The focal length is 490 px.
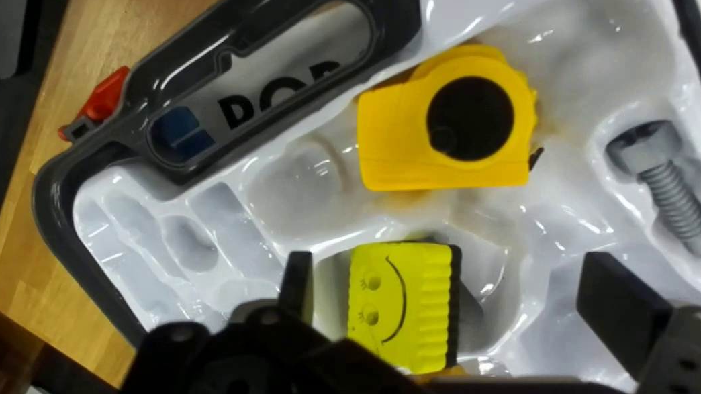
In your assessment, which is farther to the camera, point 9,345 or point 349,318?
point 9,345

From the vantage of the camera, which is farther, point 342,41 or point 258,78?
point 258,78

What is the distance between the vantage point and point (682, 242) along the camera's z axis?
171mm

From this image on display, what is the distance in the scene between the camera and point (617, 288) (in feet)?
0.448

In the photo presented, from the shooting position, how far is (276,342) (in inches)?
4.17

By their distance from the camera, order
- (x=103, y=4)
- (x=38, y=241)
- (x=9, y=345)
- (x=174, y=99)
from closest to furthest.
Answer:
(x=174, y=99) < (x=103, y=4) < (x=38, y=241) < (x=9, y=345)

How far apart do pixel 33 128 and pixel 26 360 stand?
1378mm

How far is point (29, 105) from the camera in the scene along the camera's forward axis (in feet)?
4.137

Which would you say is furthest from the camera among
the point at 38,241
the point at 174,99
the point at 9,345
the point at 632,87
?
the point at 9,345

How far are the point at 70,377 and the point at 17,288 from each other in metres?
1.403

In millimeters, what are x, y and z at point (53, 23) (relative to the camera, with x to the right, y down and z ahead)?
(-218, -127, 368)

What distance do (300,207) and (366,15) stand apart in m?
0.079

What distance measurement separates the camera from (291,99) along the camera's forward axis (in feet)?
0.602

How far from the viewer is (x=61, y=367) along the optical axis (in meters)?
1.631

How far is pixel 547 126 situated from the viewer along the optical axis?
0.184 meters

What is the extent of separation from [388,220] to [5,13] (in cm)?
33.6

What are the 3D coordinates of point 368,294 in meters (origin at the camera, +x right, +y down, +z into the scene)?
(0.008, 0.040, 0.201)

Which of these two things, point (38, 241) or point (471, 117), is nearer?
point (471, 117)

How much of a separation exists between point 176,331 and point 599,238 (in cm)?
16.7

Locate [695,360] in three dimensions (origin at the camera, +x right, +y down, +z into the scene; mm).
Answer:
(65, 31, 91)

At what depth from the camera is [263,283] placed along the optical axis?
0.222 m

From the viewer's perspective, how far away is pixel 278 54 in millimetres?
211

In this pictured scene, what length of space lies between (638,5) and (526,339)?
0.128 meters
